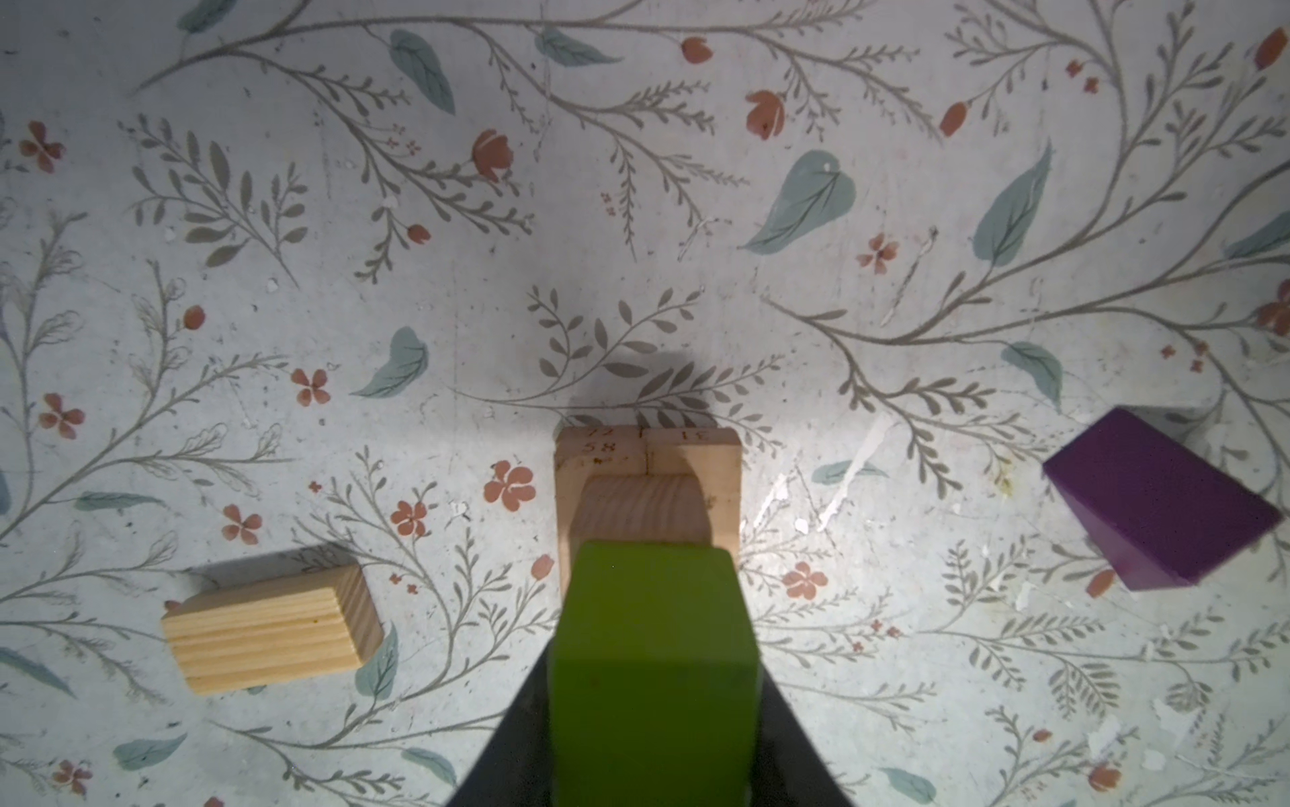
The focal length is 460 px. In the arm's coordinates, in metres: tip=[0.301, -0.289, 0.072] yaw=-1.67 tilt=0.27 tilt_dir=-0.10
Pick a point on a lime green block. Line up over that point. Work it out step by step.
Lime green block: pixel (656, 670)
Where the gripper would land: (641, 527)
Error right in the picture ~ 0.002 m
Error up in the picture ~ 0.022 m, after correcting for the viewing angle (in raw pixels, the point is below the landing spot)
Picture right, in the arm's axes = (cos(yaw), sin(yaw)) = (cos(-1.67), sin(-1.67)) = (-0.099, -0.995)
Picture up, in the arm's axes = (-sin(yaw), cos(yaw)) = (0.995, -0.099)
Move = error right * picture right + error up * picture up = 0.002 * (-0.099, -0.995) + 0.022 * (0.995, -0.099) = (0.022, -0.004) m
Goal = tip + move = (0.301, -0.289) + (0.022, -0.004) = (0.323, -0.293) m
Length of the move = sqrt(0.022**2 + (-0.004)**2) = 0.022 m
Lined up before moving (within 0.02 m)? 0.022 >= 0.02, so no
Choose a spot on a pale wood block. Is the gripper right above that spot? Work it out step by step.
Pale wood block: pixel (284, 629)
Where the gripper would land: (641, 527)
Error right in the picture ~ -0.116 m
Error up in the picture ~ -0.028 m
Picture right, in the arm's axes = (cos(yaw), sin(yaw)) = (cos(-1.67), sin(-1.67)) = (-0.099, -0.995)
Picture up, in the arm's axes = (-sin(yaw), cos(yaw)) = (0.995, -0.099)
Move = error right * picture right + error up * picture up = -0.116 * (-0.099, -0.995) + (-0.028) * (0.995, -0.099) = (-0.016, 0.118) m
Goal = tip + move = (0.301, -0.289) + (-0.016, 0.118) = (0.285, -0.171) m
Length of the move = sqrt((-0.016)**2 + 0.118**2) = 0.119 m
Lined up (within 0.02 m)? 0.119 >= 0.02, so no
